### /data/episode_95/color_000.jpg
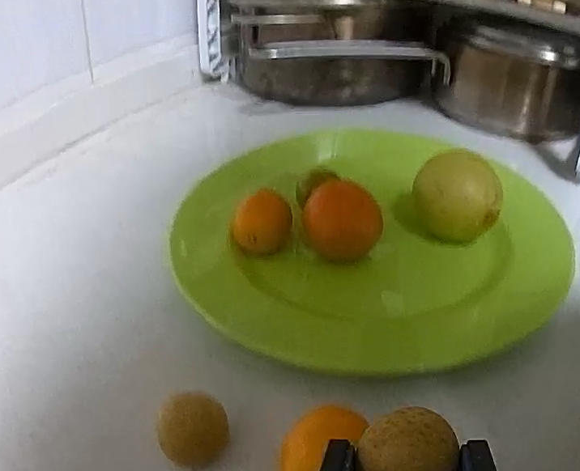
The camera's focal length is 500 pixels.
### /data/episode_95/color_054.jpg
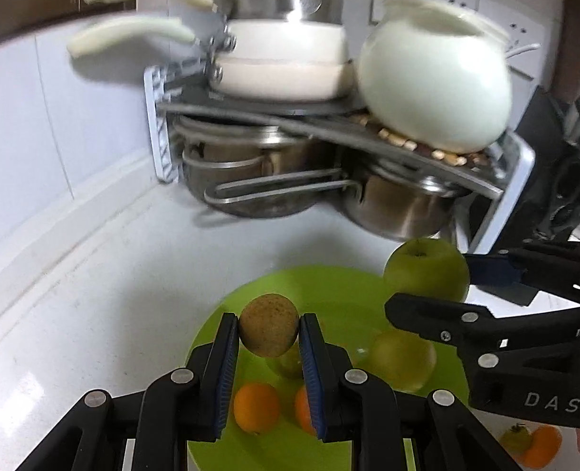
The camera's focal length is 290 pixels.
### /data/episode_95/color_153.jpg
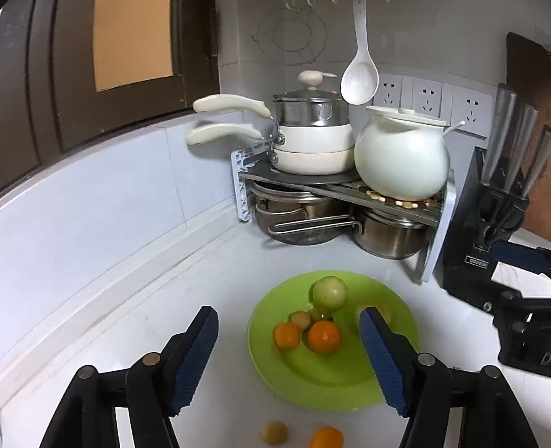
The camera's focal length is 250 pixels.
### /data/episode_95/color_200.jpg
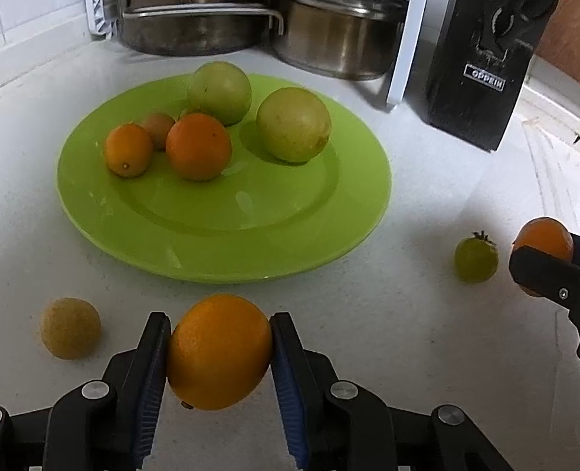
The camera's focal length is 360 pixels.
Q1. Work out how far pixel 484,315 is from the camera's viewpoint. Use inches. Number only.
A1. 7.6

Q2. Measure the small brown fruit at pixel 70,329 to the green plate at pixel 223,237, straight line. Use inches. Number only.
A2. 3.6

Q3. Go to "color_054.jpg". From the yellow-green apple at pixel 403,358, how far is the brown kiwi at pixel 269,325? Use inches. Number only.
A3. 4.5

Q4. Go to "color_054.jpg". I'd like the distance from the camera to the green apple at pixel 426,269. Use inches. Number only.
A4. 5.2

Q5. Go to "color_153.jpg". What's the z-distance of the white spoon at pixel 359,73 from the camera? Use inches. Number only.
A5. 14.2

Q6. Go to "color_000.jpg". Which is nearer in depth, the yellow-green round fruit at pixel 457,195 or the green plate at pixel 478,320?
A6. green plate

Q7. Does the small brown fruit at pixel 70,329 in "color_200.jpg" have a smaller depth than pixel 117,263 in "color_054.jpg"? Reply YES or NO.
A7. YES

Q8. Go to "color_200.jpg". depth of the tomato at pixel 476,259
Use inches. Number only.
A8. 7.7

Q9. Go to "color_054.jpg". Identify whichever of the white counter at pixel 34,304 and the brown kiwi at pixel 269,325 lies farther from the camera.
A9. white counter

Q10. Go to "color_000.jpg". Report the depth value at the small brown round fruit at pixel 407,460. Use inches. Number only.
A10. 4.0

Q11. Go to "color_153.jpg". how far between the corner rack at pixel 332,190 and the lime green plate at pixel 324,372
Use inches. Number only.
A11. 10.6

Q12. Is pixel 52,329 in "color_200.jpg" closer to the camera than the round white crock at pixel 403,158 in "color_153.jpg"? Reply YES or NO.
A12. YES

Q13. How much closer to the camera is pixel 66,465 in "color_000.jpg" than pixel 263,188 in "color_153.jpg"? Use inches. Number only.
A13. 10.3

